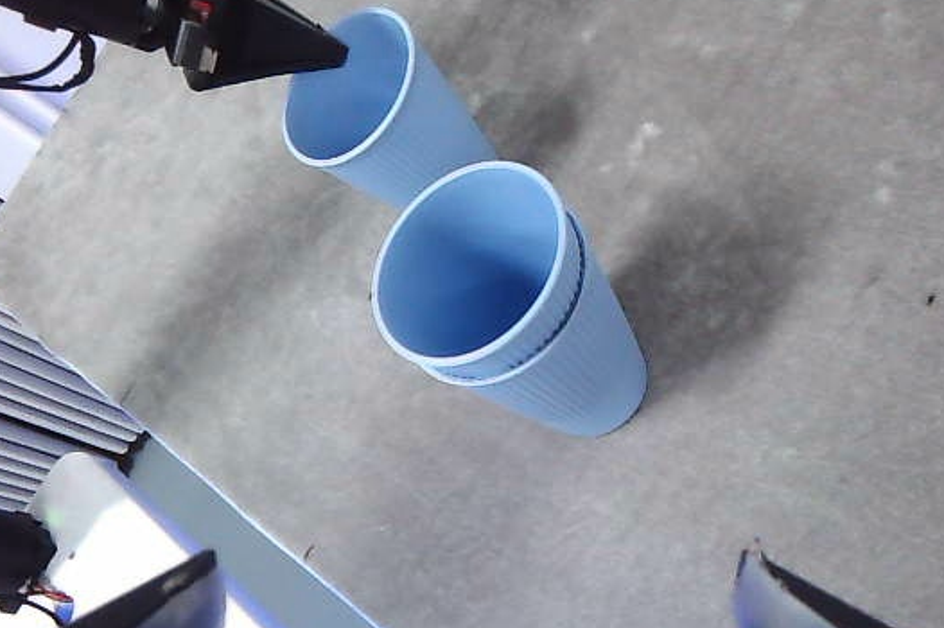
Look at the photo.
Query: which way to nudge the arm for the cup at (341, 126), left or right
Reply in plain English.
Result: The cup at (341, 126) lies to the gripper's left.
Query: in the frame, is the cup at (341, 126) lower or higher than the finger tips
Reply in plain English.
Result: The cup at (341, 126) is higher in the frame.
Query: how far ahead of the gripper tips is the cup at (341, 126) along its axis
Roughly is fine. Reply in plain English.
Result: The fingertips would draw even with the cup at (341, 126) after a forward move of 14 inches.
